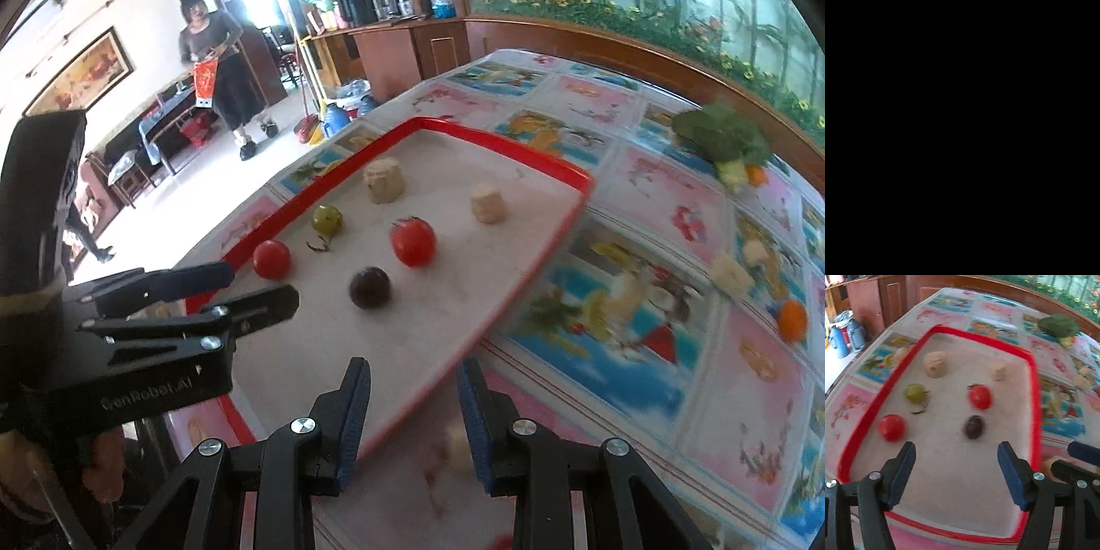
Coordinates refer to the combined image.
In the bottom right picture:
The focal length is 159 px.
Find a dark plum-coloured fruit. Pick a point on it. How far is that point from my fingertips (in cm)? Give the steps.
Where the fingertips would meet: pixel (955, 444), depth ≈ 13.1 cm
Dark plum-coloured fruit: pixel (974, 426), depth ≈ 17.2 cm
Forward = object depth - fingertip depth = 17.2 - 13.1 = 4.1 cm
Right of the fingertips ≈ 2.0 cm
Down from the fingertips ≈ -0.9 cm
Straight-line distance = √(forward² + right² + down²) = √(4.1² + 2.0² + (-0.9)²) = 4.6 cm
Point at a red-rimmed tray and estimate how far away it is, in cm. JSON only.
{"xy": [1034, 380], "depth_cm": 22.5}
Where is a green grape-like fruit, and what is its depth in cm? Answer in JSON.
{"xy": [915, 393], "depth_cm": 19.2}
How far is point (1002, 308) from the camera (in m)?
0.431
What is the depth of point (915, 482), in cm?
14.9
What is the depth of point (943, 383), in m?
0.228
